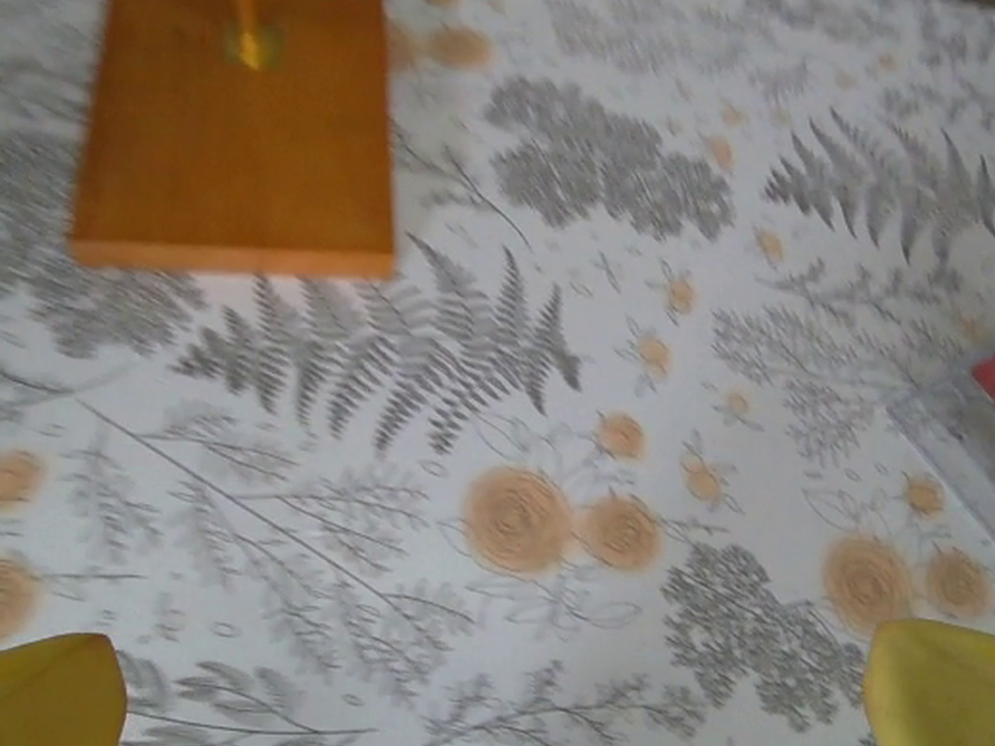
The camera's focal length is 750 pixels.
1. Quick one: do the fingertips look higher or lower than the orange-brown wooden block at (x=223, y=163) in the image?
In the image, the fingertips appear lower than the orange-brown wooden block at (x=223, y=163).
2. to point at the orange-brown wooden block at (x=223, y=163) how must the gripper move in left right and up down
Shift it 4.1 inches to the left and 0.9 inches up.
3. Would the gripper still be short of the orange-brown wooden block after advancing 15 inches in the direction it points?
no
